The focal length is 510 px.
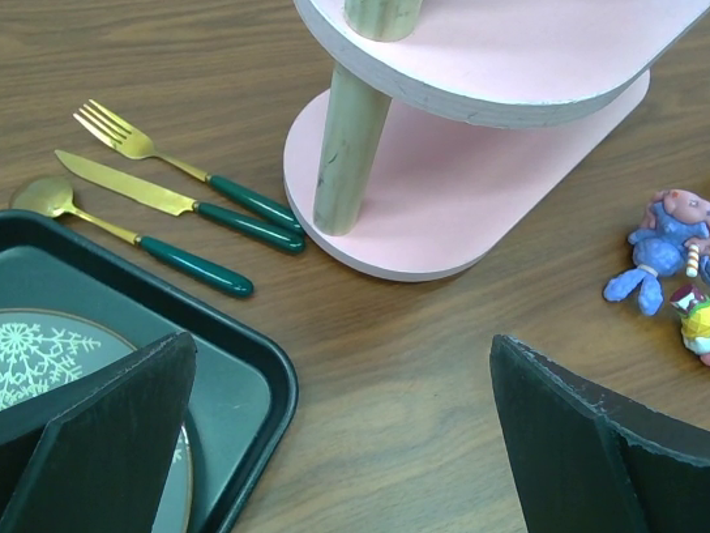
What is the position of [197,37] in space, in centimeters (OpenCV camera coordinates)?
(-13.8, -20.1, 44.6)

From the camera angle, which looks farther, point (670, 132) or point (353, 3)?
point (670, 132)

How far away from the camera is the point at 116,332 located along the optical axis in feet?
1.074

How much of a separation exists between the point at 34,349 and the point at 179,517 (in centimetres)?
13.1

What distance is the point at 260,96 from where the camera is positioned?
0.426m

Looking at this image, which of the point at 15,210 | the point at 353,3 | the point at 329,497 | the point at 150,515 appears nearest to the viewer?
the point at 150,515

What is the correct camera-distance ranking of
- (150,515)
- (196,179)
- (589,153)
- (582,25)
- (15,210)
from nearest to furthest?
(150,515) → (582,25) → (15,210) → (196,179) → (589,153)

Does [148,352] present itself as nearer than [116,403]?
No

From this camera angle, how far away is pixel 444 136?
0.398m

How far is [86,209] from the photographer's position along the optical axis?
0.362m

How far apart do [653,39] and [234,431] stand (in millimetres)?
305

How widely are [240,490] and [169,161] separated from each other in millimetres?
240

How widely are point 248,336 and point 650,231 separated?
1.029 feet

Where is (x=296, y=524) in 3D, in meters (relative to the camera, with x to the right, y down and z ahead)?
(-0.034, 0.149, 0.296)

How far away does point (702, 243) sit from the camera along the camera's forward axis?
14.42 inches

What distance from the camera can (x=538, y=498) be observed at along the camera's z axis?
0.108m

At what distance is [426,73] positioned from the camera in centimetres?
19.4

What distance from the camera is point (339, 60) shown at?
21.0 cm

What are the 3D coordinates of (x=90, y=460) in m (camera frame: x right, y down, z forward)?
(-0.047, 0.035, 0.092)

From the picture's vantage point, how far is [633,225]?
42.1 centimetres

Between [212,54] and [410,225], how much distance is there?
0.783 ft

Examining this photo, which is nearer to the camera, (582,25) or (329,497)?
(582,25)

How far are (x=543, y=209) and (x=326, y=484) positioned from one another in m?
0.271
